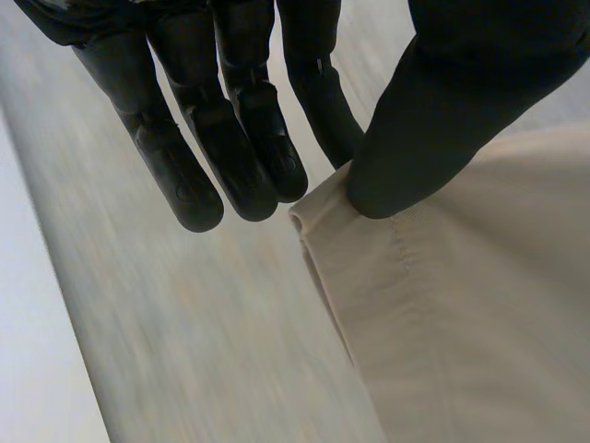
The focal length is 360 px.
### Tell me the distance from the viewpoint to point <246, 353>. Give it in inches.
Looks like 20.9 inches.

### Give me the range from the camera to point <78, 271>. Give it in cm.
Point <78, 271> sits about 57.6 centimeters away.

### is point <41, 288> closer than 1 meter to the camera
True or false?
True

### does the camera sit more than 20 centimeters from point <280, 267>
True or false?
True

